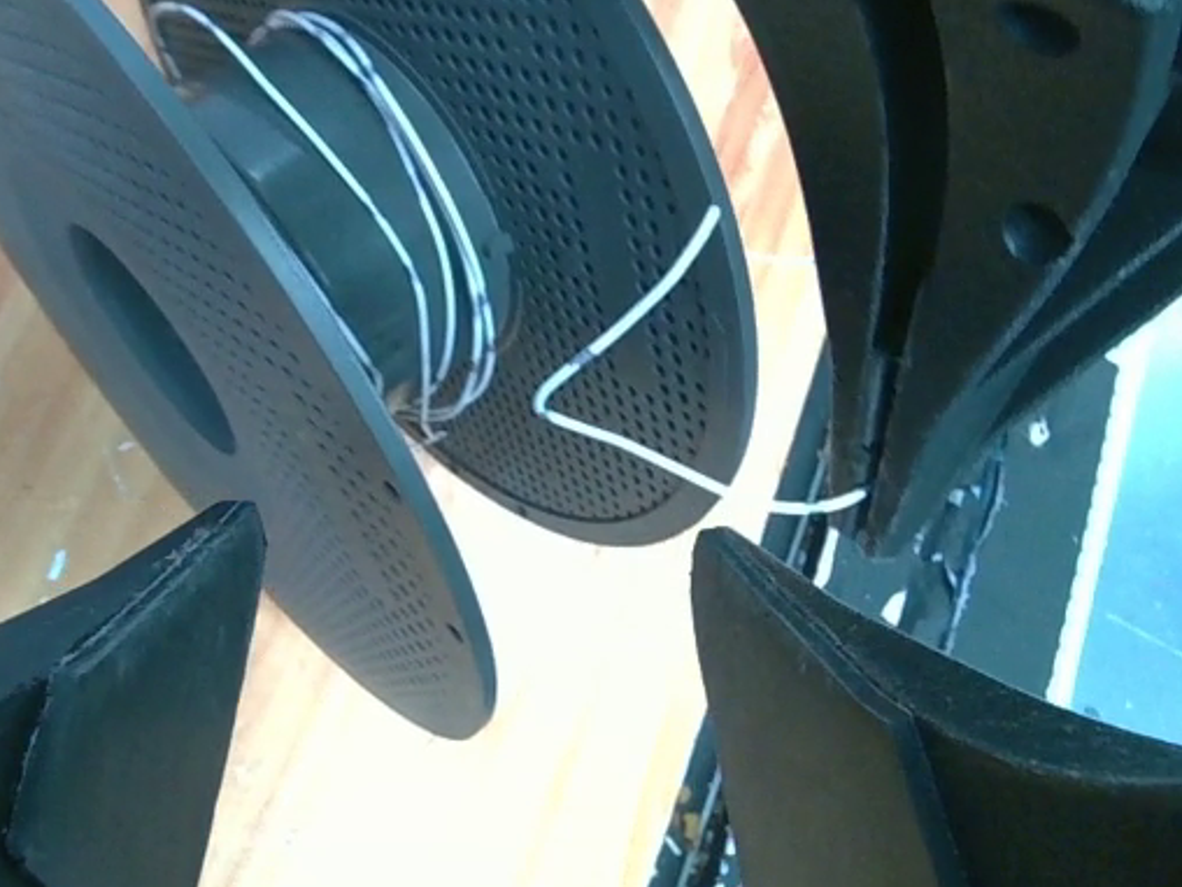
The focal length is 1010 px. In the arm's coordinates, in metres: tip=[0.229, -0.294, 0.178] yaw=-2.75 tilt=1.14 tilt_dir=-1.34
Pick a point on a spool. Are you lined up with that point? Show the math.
Spool: pixel (196, 247)
Spot straight below the gripper: (297, 591)
Error right in the image ~ -0.044 m
Error up in the image ~ 0.033 m
Image right, in the arm's axes = (cos(yaw), sin(yaw)) = (cos(-2.75), sin(-2.75)) = (-0.924, -0.382)
Image up, in the arm's axes = (-sin(yaw), cos(yaw)) = (0.382, -0.924)
Move = error right * image right + error up * image up = -0.044 * (-0.924, -0.382) + 0.033 * (0.382, -0.924) = (0.053, -0.014) m
Goal = tip + move = (0.229, -0.294) + (0.053, -0.014) = (0.282, -0.308) m
Length of the move = sqrt(0.053**2 + (-0.014)**2) = 0.055 m
Lined up (within 0.02 m)? 0.055 >= 0.02, so no
